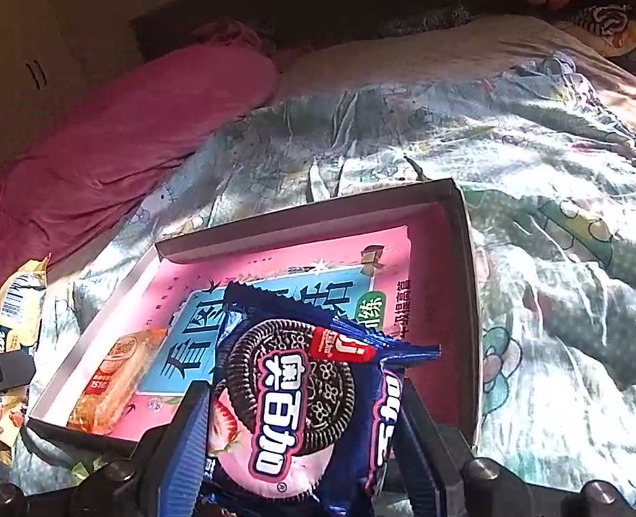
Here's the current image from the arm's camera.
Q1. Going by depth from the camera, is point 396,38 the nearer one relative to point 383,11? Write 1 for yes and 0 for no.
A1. 1

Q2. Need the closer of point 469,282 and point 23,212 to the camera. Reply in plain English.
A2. Out of point 469,282 and point 23,212, closest to the camera is point 469,282.

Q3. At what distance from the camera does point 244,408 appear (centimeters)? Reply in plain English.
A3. Point 244,408 is at a depth of 10.3 centimeters.

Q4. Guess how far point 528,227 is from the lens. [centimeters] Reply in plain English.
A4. Relative to the camera, point 528,227 sits at a depth of 26.8 centimeters.

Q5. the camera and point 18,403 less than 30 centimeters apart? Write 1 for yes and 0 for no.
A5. 1

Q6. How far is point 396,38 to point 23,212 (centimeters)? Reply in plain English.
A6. The direct distance between point 396,38 and point 23,212 works out to 144.5 centimeters.

